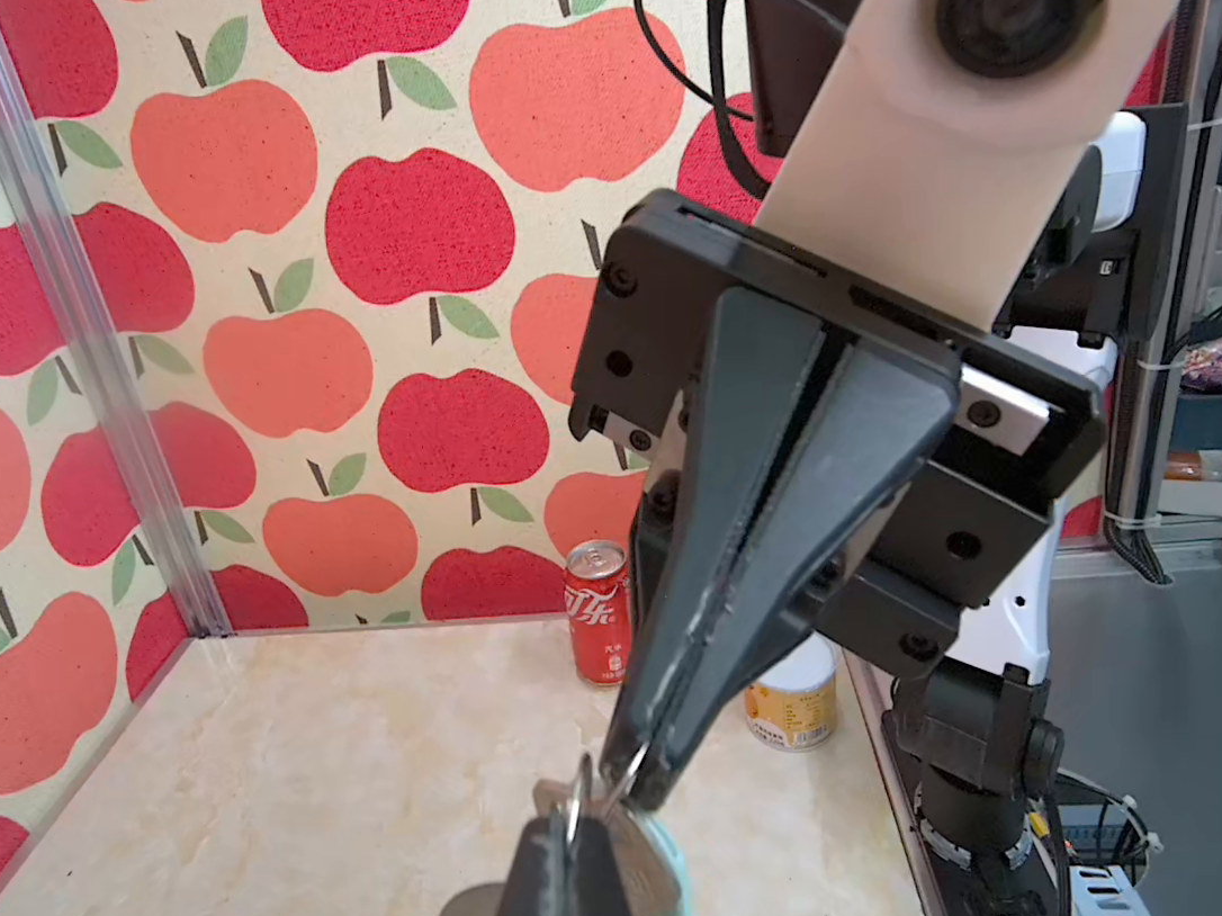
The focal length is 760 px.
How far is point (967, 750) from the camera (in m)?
0.440
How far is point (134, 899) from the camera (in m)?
0.590
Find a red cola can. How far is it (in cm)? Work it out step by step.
Location: (595, 573)
Edge pixels: (592, 541), (604, 684)
Size in pixels = sqrt((604 - 592)^2 + (684 - 541)^2) = 144 px
Physical size ≈ 12.6 cm
Depth = focal length * physical size / size in pixels = 760 * 12.6 / 144 = 66.5 cm
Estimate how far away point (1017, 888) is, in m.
0.467
